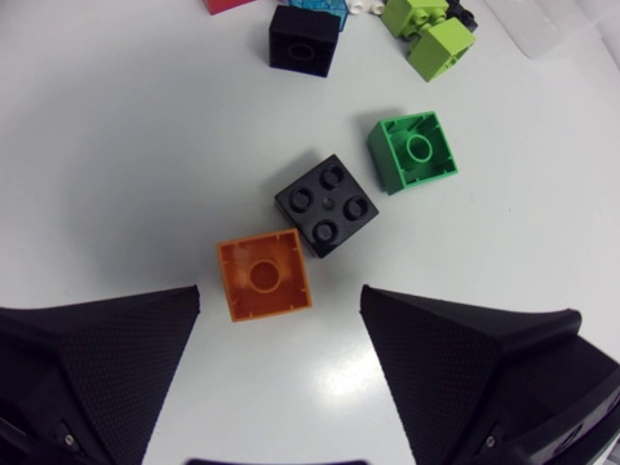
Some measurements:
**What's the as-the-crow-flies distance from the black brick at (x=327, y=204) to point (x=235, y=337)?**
7.4 cm

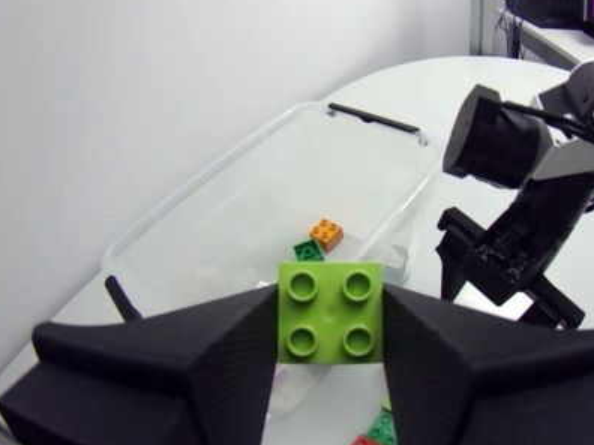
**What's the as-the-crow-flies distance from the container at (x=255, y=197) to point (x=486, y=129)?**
24.7 cm

